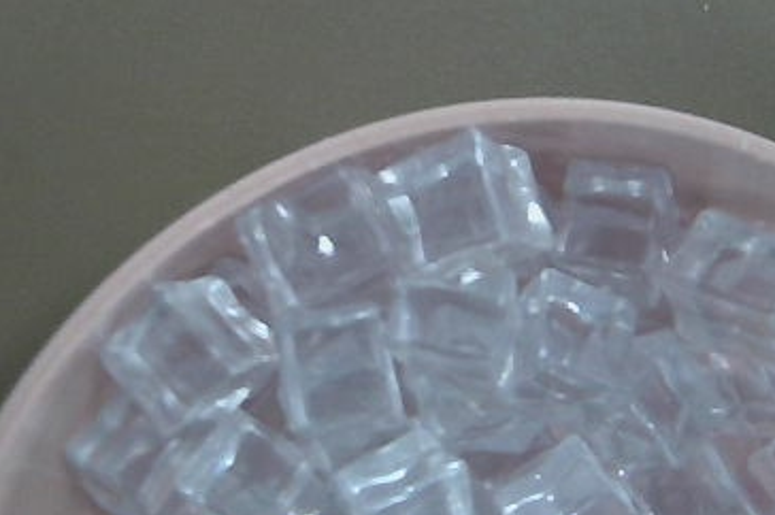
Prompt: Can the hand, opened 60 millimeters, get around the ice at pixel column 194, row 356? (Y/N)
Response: Y

